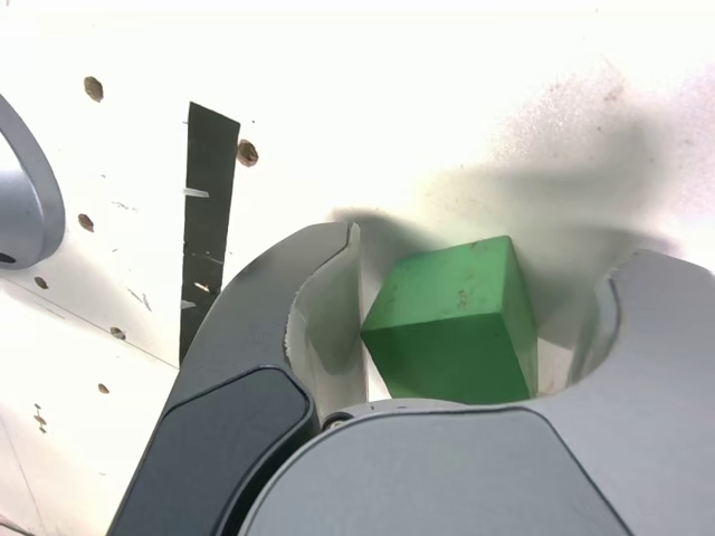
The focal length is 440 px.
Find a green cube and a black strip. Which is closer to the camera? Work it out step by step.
Green cube: at (450, 332), depth: about 11.3 cm
Black strip: at (212, 131), depth: about 15.2 cm
Depths: 11.3 < 15.2
Answer: green cube
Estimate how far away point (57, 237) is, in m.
0.208
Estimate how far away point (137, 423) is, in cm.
29.2
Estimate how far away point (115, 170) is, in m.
0.177
